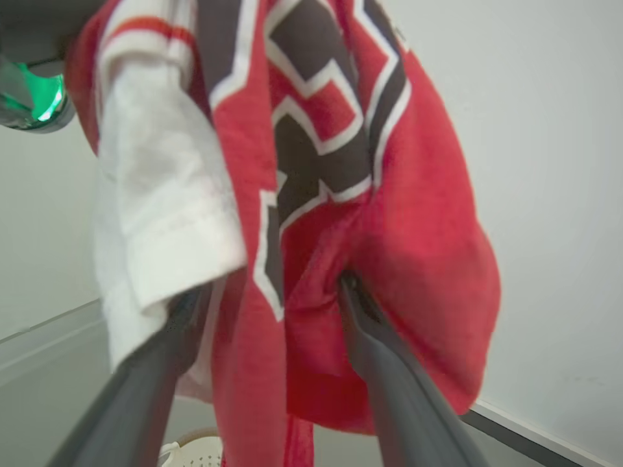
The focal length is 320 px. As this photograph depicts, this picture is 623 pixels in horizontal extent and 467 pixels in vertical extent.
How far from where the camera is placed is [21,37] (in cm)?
10.5

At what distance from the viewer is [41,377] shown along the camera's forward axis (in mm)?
566

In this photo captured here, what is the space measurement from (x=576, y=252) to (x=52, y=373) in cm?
98.7

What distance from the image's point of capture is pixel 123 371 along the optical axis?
0.204 feet

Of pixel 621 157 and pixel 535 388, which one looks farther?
pixel 535 388

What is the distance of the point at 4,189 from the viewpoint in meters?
0.528

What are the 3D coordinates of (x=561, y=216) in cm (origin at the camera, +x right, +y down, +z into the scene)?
(37.2, -2.5, 50.5)

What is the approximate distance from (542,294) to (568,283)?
0.130 ft

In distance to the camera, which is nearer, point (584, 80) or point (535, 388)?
point (584, 80)

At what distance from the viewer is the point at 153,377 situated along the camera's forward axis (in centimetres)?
6.4

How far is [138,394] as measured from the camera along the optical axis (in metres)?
0.060

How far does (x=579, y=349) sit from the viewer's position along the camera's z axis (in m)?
0.532

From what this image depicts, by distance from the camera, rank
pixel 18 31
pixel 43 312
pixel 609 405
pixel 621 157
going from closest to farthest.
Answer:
pixel 18 31, pixel 621 157, pixel 609 405, pixel 43 312

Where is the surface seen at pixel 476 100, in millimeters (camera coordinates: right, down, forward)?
(254, -206, 529)

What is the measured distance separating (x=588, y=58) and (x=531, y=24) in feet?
0.280

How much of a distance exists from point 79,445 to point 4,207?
0.729m

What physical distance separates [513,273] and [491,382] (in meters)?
0.234

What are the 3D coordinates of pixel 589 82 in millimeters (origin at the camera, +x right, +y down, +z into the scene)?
(365, -199, 450)

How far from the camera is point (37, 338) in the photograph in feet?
1.993

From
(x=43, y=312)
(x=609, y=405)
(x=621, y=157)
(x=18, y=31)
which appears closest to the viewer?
(x=18, y=31)

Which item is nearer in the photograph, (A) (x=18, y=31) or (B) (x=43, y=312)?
(A) (x=18, y=31)

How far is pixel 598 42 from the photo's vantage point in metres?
0.434
